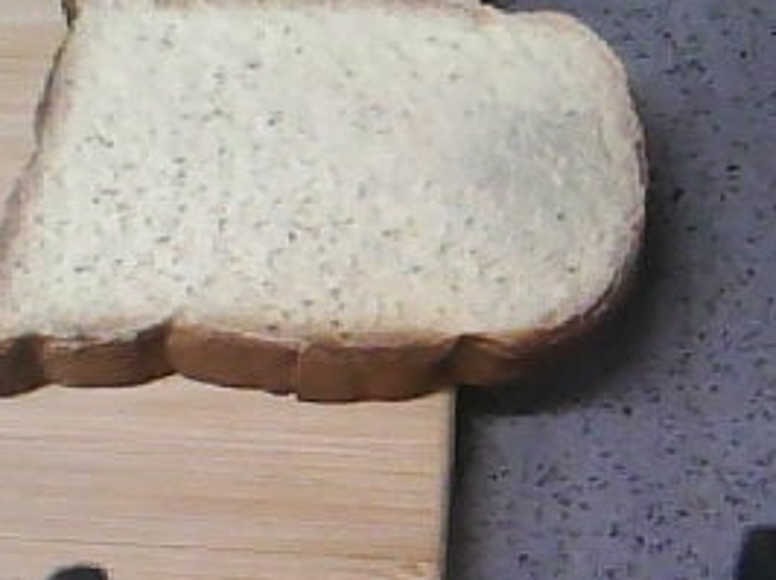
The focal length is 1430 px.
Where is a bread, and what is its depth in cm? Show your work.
Position in the image: (316, 196)
Edges: (17, 188), (643, 217)
Span in the image = √((643 − 17)² + (217 − 188)²) = 627 px
Real span ≈ 13.6 cm
Distance = focal length × real span ÷ span in the image = 1430 × 13.6 ÷ 627 = 31.0 cm
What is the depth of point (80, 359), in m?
0.29
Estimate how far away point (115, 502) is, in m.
0.29
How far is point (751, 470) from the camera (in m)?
0.30
